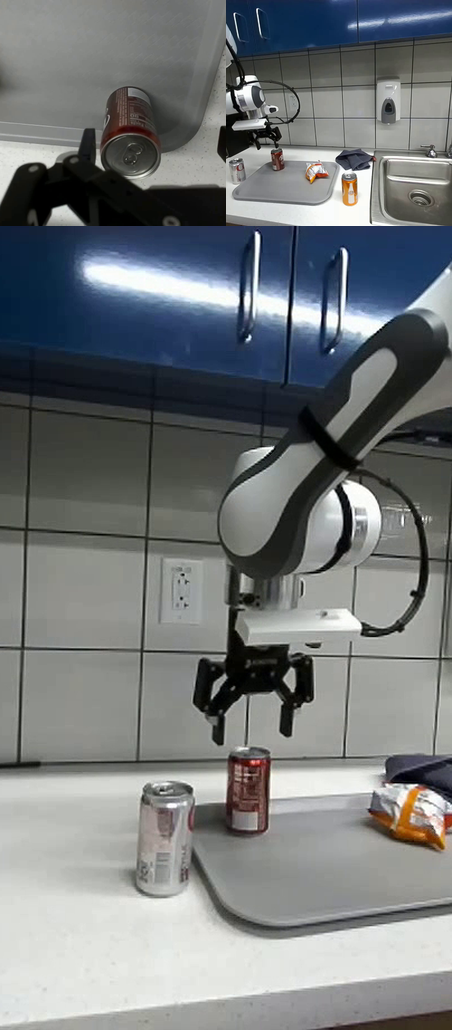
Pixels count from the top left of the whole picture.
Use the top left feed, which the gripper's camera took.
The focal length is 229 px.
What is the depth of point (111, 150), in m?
0.20
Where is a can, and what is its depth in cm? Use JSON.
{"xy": [129, 125], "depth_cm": 20.2}
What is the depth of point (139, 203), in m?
0.08
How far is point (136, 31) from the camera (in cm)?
25.4
